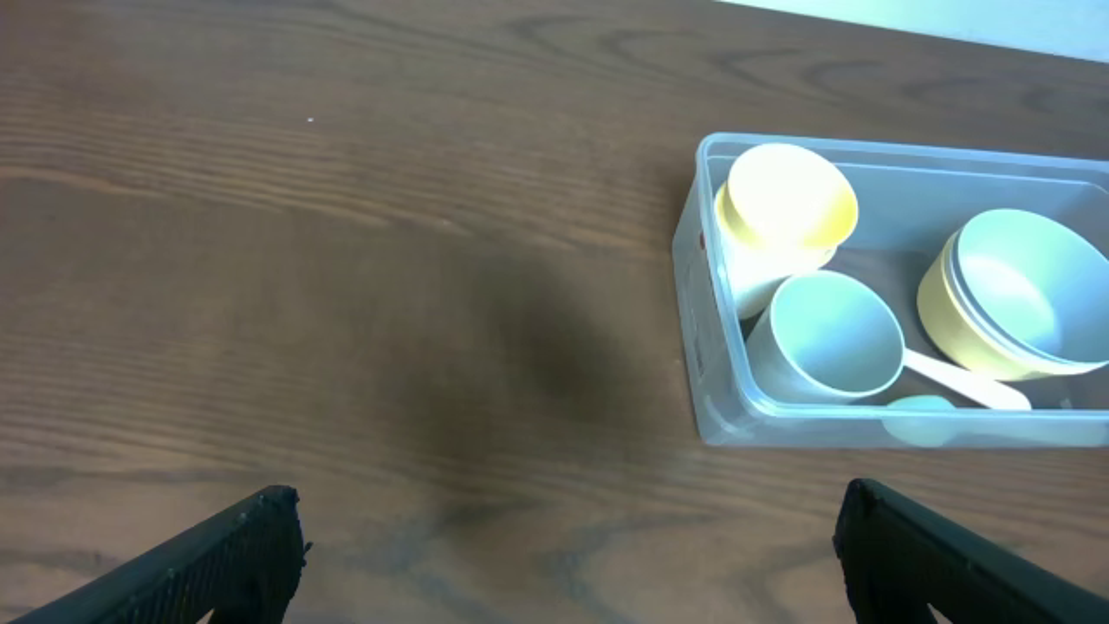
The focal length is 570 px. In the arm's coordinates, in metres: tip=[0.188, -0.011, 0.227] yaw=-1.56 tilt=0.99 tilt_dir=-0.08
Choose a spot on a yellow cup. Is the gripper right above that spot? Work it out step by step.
Yellow cup: at (791, 205)
Going straight down, the gripper lands at: (500, 601)
Offset right in the image ≈ 0.153 m
Offset up in the image ≈ 0.207 m
Image right, in the arm's axes = (cos(yaw), sin(yaw)) = (cos(-1.56), sin(-1.56)) = (0.011, -1.000)
Image up, in the arm's axes = (-sin(yaw), cos(yaw)) = (1.000, 0.011)
Move = offset right * image right + offset up * image up = 0.153 * (0.011, -1.000) + 0.207 * (1.000, 0.011) = (0.209, -0.151) m
Target = tip + move = (0.188, -0.011) + (0.209, -0.151) = (0.397, -0.162) m
Distance to move = sqrt(0.209^2 + (-0.151)^2) = 0.258 m
Lined up (within 0.02 m)? 0.258 >= 0.02, so no
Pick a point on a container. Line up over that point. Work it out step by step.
Container: at (922, 184)
Going straight down, the gripper lands at: (500, 601)
Offset right in the image ≈ 0.274 m
Offset up in the image ≈ 0.261 m
Image right, in the arm's axes = (cos(yaw), sin(yaw)) = (cos(-1.56), sin(-1.56)) = (0.011, -1.000)
Image up, in the arm's axes = (-sin(yaw), cos(yaw)) = (1.000, 0.011)
Move = offset right * image right + offset up * image up = 0.274 * (0.011, -1.000) + 0.261 * (1.000, 0.011) = (0.264, -0.271) m
Target = tip + move = (0.188, -0.011) + (0.264, -0.271) = (0.452, -0.282) m
Distance to move = sqrt(0.264^2 + (-0.271)^2) = 0.378 m
Lined up before moving (within 0.02 m)? 0.378 >= 0.02, so no
